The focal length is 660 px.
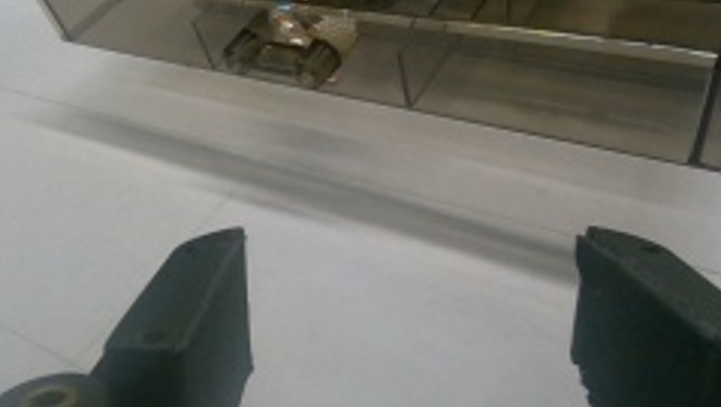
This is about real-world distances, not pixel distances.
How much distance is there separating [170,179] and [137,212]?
0.058ft

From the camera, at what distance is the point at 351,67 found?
0.18 meters

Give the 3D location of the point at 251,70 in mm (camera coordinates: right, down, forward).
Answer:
(-31, -38, 189)

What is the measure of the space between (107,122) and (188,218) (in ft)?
0.25

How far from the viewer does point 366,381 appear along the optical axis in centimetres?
15.7

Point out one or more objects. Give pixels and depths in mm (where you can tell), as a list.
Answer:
- drawer [426, 16]
- small metallic handle [285, 37]: 186 mm

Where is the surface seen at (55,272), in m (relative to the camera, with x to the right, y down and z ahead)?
(-0.095, 0.022, 0.202)

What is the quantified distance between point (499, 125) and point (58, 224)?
14.8 cm

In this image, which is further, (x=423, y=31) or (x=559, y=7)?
(x=559, y=7)

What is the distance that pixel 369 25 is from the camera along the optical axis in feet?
0.56

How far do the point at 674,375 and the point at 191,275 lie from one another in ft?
0.20

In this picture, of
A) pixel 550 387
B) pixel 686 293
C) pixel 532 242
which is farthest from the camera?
pixel 532 242

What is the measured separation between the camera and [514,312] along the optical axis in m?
0.17

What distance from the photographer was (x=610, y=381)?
8.7 centimetres

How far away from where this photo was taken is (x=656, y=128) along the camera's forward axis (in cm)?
14.9

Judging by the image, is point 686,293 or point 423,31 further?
point 423,31

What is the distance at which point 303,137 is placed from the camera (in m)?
0.23

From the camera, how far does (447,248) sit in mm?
185
